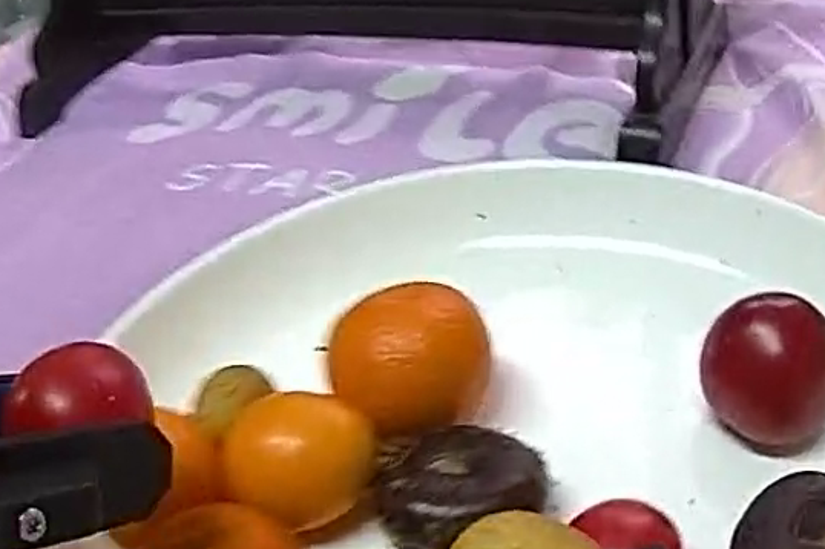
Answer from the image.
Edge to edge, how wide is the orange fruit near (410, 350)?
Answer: 4.2 centimeters
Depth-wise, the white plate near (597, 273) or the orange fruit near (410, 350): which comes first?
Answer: the orange fruit
